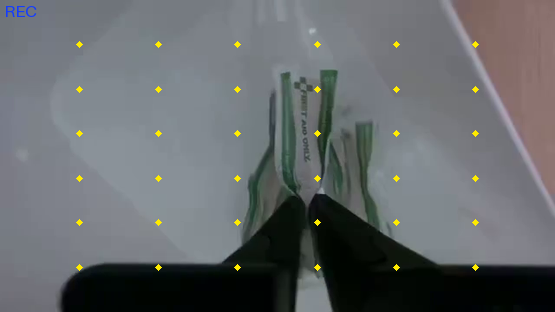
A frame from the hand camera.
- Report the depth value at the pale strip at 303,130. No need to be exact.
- 11 cm
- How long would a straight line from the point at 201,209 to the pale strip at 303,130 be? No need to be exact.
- 6 cm
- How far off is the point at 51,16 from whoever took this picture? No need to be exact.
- 10 cm
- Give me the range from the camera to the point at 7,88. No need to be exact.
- 11 cm
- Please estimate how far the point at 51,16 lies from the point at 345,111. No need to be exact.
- 12 cm
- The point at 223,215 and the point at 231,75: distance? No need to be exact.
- 6 cm
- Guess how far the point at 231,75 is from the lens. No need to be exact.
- 11 cm
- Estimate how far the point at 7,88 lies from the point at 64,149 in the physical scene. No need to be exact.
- 3 cm
